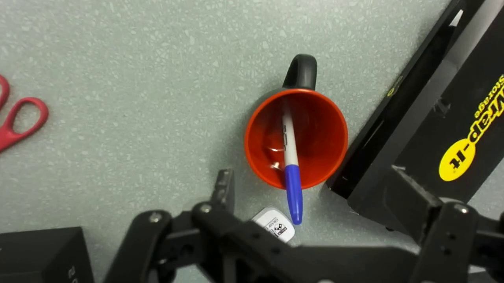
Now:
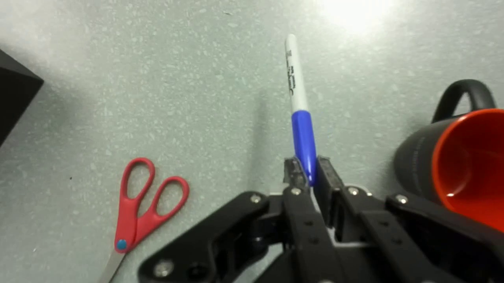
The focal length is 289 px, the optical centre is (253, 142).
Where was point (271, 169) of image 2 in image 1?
[135, 105]
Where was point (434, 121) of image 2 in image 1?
[283, 85]
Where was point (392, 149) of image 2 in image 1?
[251, 103]
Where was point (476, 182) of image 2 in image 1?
[307, 143]
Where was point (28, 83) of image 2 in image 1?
out of view
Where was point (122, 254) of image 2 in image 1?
out of view
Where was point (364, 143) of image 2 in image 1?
[227, 94]
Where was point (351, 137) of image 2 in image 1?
[215, 86]
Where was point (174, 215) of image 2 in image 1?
[32, 134]
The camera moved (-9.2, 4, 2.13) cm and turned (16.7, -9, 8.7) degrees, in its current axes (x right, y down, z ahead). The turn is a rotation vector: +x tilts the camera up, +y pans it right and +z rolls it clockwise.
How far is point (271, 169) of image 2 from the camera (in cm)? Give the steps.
Match in image 1: (135, 105)
Lens distortion: small
Without the rotation = (135, 105) rotated by (-16.7, 9, -8.7) degrees = (186, 204)
Parallax in x = 186 - 271 = -85 px
Pixels from centre = 186 - 253 = -67 px
Depth = (focal length · move right - pixels from centre · move ahead) / parallax = (289 · (-9.2) - (-67) · 2.13) / (-85) = (-2658.8 - (-142.71)) / (-85) = -2516.09 / (-85) = 29.6 cm
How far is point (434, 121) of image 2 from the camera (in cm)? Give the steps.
Match in image 1: (283, 85)
Lens distortion: small
Without the rotation = (283, 85) rotated by (-16.7, 9, -8.7) degrees = (327, 162)
Parallax in x = 327 - 434 = -107 px
Pixels from centre = 327 - 253 = 74 px
Depth = (focal length · move right - pixels from centre · move ahead) / parallax = (289 · (-9.2) - 74 · 2.13) / (-107) = (-2658.8 - 157.62) / (-107) = -2816.42 / (-107) = 26.3 cm
